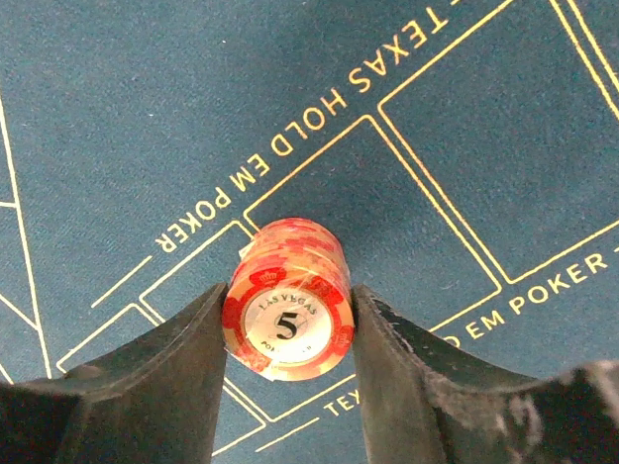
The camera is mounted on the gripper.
How far are pixel x=172, y=322 and pixel x=321, y=49 from each other? Report lengths in cm.
10
Answer this for the image: pixel x=172, y=322 closer to the camera than pixel x=321, y=49? Write 1 for yes and 0 for no.
1
Range to pixel x=601, y=127? Report lengths in cm.
15
